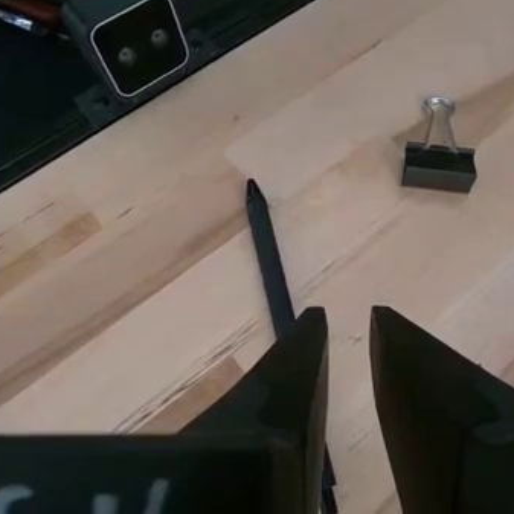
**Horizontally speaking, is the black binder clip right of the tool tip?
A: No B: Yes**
B

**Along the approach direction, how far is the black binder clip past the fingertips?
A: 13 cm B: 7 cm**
A

